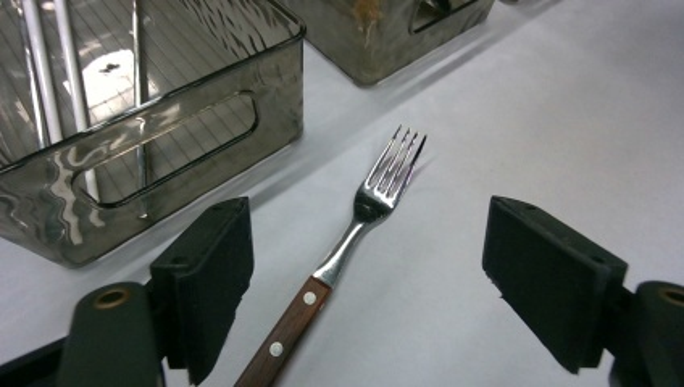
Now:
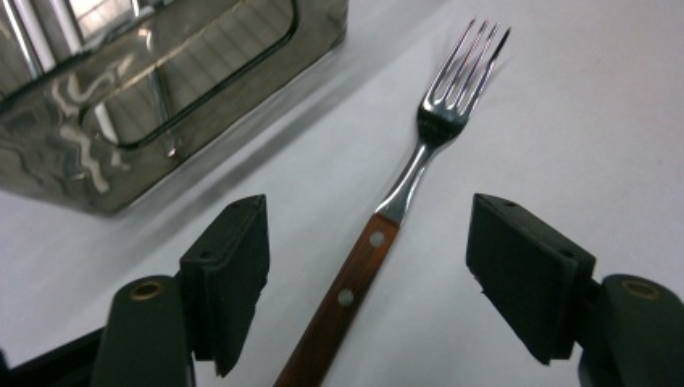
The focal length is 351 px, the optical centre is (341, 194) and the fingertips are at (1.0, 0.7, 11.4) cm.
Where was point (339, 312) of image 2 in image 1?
[270, 361]
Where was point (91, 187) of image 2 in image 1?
[66, 239]
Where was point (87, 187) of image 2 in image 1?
[63, 239]
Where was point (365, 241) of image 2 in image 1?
[299, 300]
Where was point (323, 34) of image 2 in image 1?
[283, 131]
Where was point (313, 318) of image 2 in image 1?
[249, 365]
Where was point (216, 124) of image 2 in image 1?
[186, 195]
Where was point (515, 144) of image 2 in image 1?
[435, 225]
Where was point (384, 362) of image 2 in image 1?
out of view
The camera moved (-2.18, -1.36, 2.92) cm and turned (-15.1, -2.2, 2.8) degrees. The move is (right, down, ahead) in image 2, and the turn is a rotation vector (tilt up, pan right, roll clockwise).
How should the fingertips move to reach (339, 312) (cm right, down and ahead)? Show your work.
In image 1: (270, 361)
Lens distortion: small
Corrected for the turn = (270, 361) rotated by (15.1, 2.2, -2.8) degrees = (295, 260)
Parallax in y = 260 − 312 = -52 px
Pixels from centre = 260 − 194 = 66 px
Depth = (focal length × move down − pixels from centre × move ahead) / parallax = (351 × (-1.36) − 66 × 2.92) / (-52) = (-477.36 − 192.72) / (-52) = -670.08 / (-52) = 12.9 cm
Right of the camera = (x − centre x) × depth / focal length = (339 − 341) × 12.9 / 351 = -0.1 cm
Down from the camera = (y − centre y) × depth / focal length = (312 − 194) × 12.9 / 351 = 4.3 cm
From the fingertips = (right, down, depth) − fingertips = (-0.1, 4.3, 12.9) − (1.0, 0.7, 11.4) = (-1.1, 3.6, 1.5) cm
Would closing now pinch that exact spot? no
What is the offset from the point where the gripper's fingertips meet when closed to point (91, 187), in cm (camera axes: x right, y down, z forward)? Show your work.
In image 1: (66, 239)
Lens distortion: small
Corrected for the turn = (66, 239) rotated by (15.1, 2.2, -2.8) degrees = (88, 159)
Parallax in y = 159 − 187 = -28 px
Pixels from centre = 159 − 194 = -35 px
Depth = (focal length × move down − pixels from centre × move ahead) / parallax = (351 × (-1.36) − (-35) × 2.92) / (-28) = (-477.36 − (-102.2)) / (-28) = -375.16 / (-28) = 13.4 cm
Right of the camera ≈ -9.7 cm
Down from the camera ≈ -0.2 cm
From the fingertips = (right, down, depth) − fingertips = (-9.7, -0.2, 13.4) − (1.0, 0.7, 11.4) = (-10.7, -0.9, 2.0) cm
Would closing now pinch that exact spot? no
